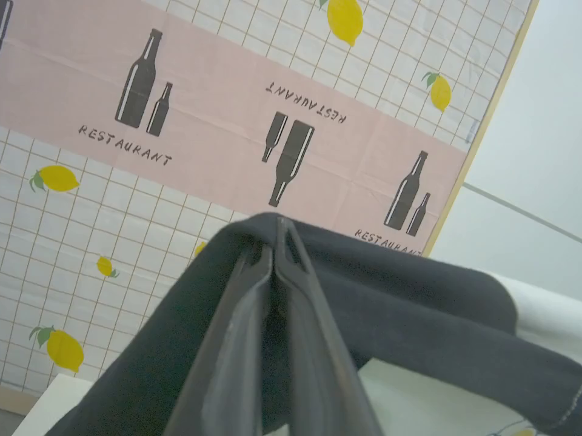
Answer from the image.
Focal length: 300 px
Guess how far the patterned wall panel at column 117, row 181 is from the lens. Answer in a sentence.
The scene depth at the patterned wall panel at column 117, row 181 is 0.572 m.
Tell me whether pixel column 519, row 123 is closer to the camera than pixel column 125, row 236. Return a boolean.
false
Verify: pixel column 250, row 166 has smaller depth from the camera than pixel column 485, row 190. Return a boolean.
true
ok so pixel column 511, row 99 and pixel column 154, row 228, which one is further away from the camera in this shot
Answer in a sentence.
In terms of distance to the camera, between pixel column 511, row 99 and pixel column 154, row 228 the larger belongs to pixel column 511, row 99.
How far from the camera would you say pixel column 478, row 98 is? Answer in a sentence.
In camera coordinates, pixel column 478, row 98 has a depth of 0.683 m.
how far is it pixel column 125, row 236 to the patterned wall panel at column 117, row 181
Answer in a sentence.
From pixel column 125, row 236 to the patterned wall panel at column 117, row 181 it is 0.115 m.
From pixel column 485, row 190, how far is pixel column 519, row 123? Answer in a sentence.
The real-world distance between pixel column 485, row 190 and pixel column 519, row 123 is approximately 0.196 m.
